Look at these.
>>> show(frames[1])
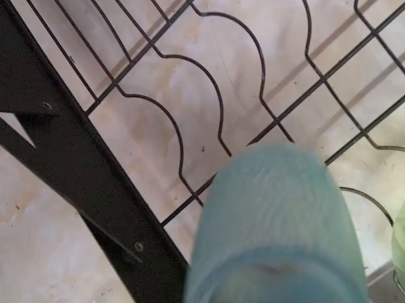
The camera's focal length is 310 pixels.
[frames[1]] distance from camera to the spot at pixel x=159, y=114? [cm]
23.5 centimeters.
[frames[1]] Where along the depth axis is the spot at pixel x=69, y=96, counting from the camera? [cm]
22.7 centimeters.
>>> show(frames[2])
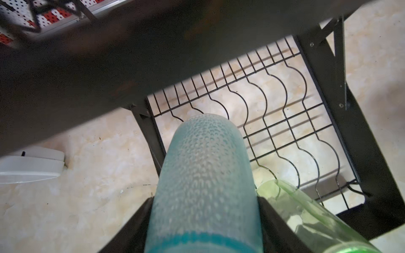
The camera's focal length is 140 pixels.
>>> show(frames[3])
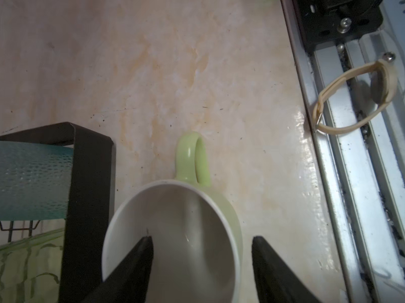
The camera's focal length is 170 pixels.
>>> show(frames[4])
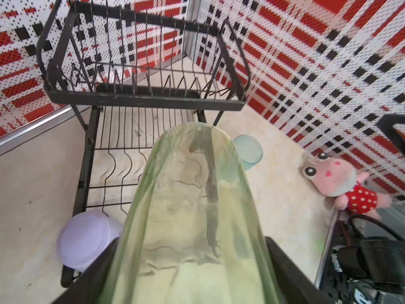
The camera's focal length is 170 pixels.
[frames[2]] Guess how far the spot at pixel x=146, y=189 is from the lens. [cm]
26.1 centimeters.
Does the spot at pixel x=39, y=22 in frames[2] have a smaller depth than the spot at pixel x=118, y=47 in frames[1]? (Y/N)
N.
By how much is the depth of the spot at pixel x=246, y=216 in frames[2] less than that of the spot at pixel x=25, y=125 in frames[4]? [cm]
33.4 centimeters.
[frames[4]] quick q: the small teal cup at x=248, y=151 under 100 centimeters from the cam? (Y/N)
Y.
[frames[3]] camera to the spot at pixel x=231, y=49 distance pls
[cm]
22.1 centimeters.
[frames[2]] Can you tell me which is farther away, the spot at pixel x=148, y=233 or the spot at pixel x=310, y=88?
The spot at pixel x=310, y=88.
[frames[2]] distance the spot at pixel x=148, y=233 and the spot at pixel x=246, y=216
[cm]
5.0 centimeters.
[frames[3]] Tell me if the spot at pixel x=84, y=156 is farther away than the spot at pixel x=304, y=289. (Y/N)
Y.
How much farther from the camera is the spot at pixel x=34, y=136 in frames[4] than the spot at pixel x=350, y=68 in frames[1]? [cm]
21.5 centimeters.
